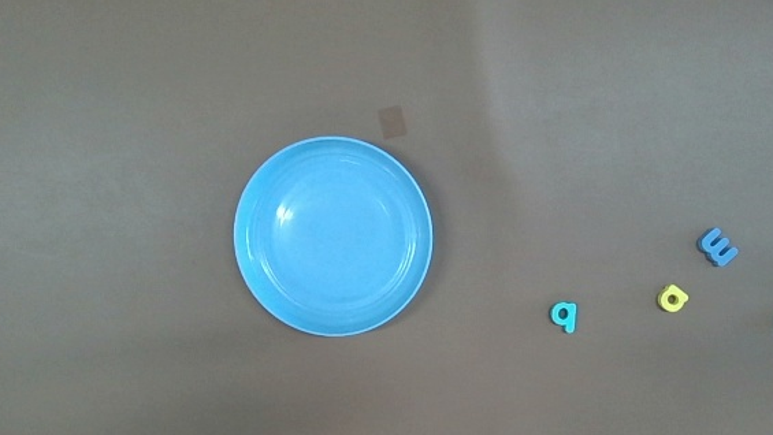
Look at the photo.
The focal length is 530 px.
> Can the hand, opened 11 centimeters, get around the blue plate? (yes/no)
no
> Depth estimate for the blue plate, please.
around 54.3 centimeters
